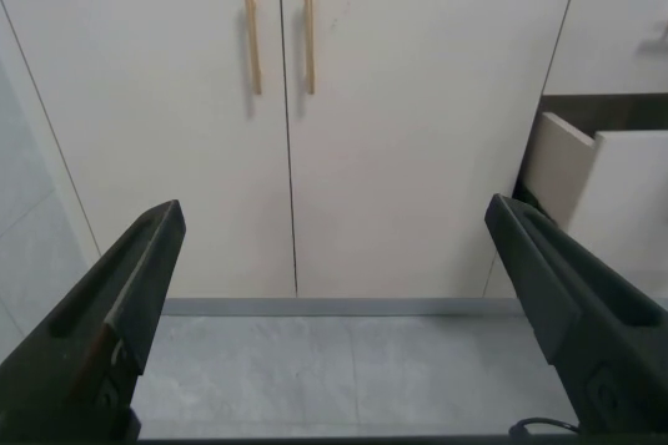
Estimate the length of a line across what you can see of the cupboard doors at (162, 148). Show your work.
True span ~ 39.5 cm
Edge pixels: (61, 153), (286, 142)
Span in pixels = sqrt((286 - 61)**2 + (153 - 142)**2) = 225 px
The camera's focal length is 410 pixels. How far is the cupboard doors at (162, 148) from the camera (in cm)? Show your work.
Depth = focal length * true span / span in pixels = 410 * 39.5 / 225 = 72.0 cm
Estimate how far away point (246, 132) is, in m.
0.697
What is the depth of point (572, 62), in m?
0.628
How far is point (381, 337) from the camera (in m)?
0.963
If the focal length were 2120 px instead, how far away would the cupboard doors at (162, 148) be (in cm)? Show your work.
Depth = focal length * true span / span in pixels = 2120 * 39.5 / 225 = 372.2 cm
